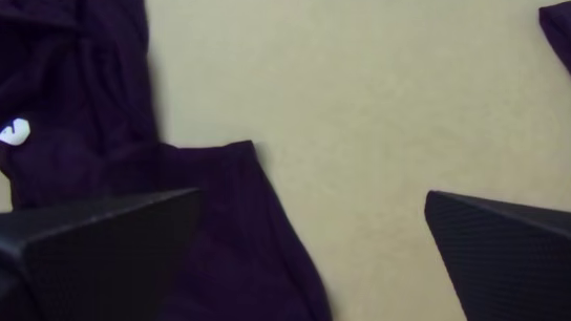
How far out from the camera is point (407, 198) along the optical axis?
0.941ft

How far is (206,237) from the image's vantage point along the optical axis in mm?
268

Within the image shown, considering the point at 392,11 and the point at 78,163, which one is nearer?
the point at 78,163

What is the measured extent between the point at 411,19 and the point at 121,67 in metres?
0.316

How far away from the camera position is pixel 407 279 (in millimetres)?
263

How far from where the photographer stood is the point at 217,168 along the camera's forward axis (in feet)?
0.975

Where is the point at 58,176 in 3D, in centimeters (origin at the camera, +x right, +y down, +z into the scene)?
(-22.0, 2.3, 30.0)

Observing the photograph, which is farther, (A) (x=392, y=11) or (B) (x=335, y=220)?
(A) (x=392, y=11)

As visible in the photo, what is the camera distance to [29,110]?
320 mm

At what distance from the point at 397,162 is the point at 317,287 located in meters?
0.126

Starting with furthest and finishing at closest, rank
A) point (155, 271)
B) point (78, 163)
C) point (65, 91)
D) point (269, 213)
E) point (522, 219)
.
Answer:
point (65, 91)
point (78, 163)
point (269, 213)
point (155, 271)
point (522, 219)

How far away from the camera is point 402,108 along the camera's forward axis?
31.6cm

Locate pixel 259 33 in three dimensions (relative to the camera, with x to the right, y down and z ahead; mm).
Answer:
(-28, -133, 361)

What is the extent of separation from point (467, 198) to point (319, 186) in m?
0.215

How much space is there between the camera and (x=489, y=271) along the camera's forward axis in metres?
0.072

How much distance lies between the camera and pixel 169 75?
352mm

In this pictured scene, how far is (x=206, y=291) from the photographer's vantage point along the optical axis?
0.247 m

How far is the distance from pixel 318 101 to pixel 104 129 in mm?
211

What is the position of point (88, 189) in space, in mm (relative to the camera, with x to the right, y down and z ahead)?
(-181, 32, 297)

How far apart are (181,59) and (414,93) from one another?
0.239 m

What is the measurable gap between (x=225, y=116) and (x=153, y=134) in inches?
2.74

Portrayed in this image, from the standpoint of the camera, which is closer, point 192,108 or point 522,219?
point 522,219

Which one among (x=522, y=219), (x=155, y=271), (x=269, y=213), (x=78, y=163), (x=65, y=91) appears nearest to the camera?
(x=522, y=219)
